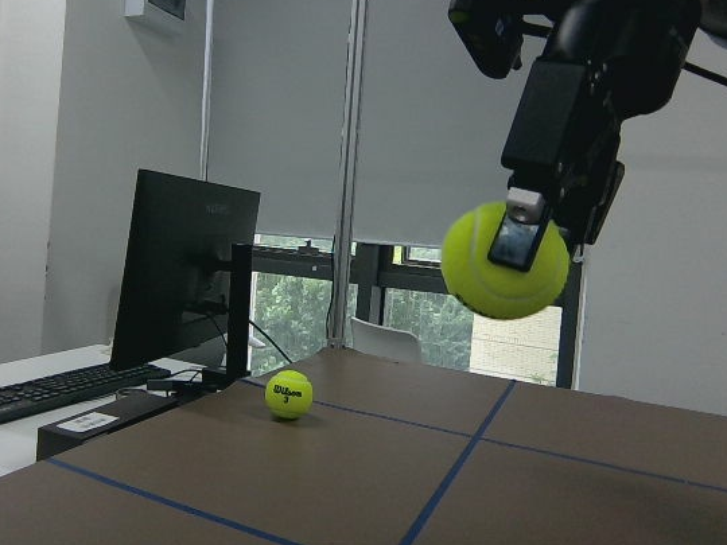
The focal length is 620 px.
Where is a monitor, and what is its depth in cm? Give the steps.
Location: (187, 267)
Opposite edges: (180, 352), (203, 181)
Size in the image = √((203 - 180)² + (352 - 181)²) = 173 px
Physical size ≈ 31.4 cm
Distance = focal length × physical size / size in the image = 620 × 31.4 / 173 = 112.5 cm
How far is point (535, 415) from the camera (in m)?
1.00
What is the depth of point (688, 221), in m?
2.06
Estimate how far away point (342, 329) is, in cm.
139.4
